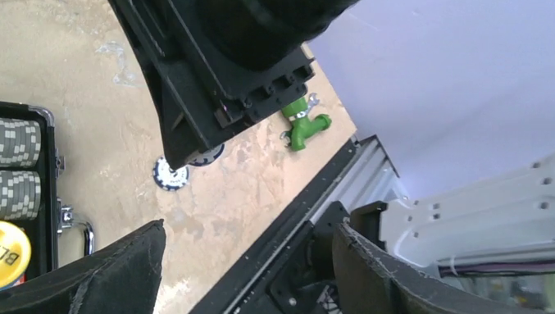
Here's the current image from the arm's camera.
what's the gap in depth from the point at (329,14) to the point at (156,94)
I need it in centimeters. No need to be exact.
Something like 6cm.
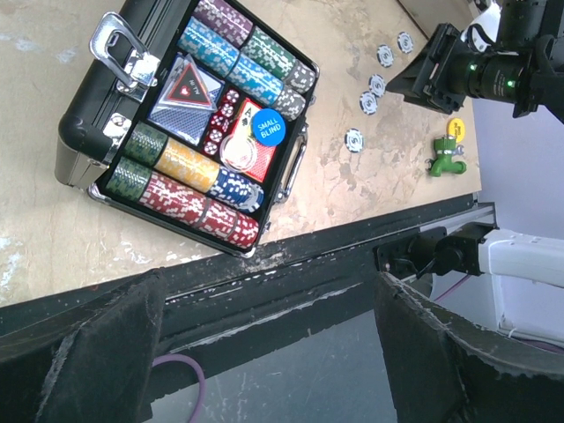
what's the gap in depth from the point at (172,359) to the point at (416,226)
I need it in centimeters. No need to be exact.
Something like 31cm.
